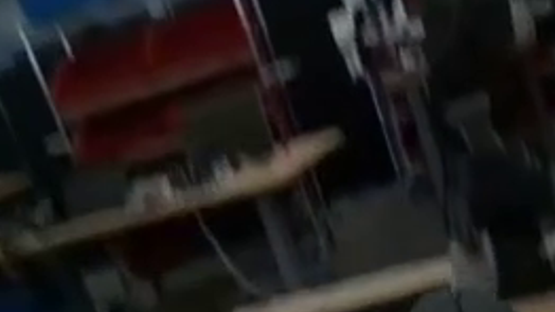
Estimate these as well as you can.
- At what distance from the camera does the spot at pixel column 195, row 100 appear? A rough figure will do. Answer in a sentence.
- The camera is 12 feet from the spot at pixel column 195, row 100.
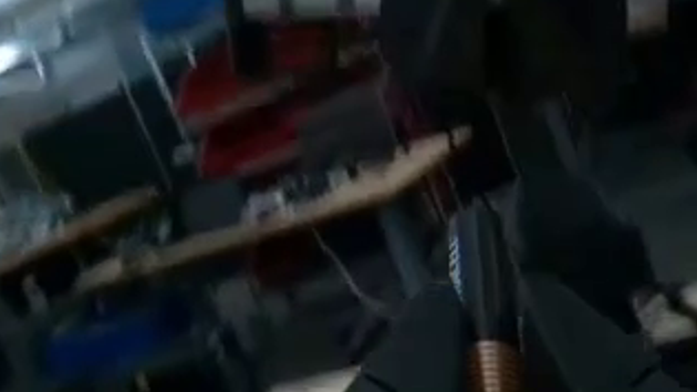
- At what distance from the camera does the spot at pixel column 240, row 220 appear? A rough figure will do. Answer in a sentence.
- The camera is 9 feet from the spot at pixel column 240, row 220.
